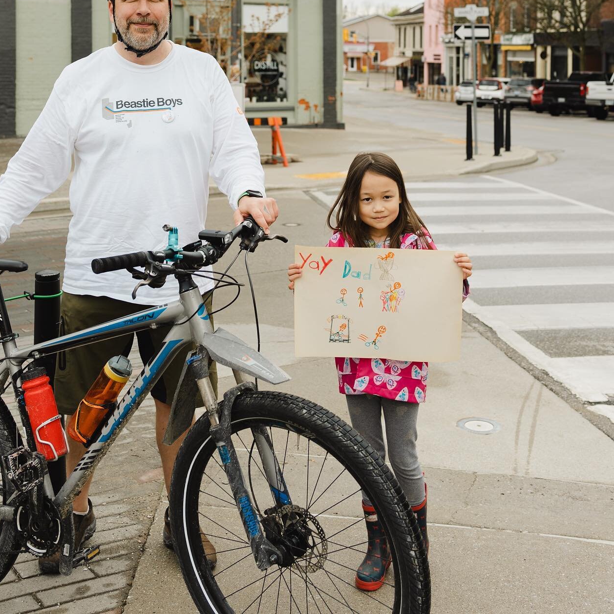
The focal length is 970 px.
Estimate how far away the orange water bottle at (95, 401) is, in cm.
309.6
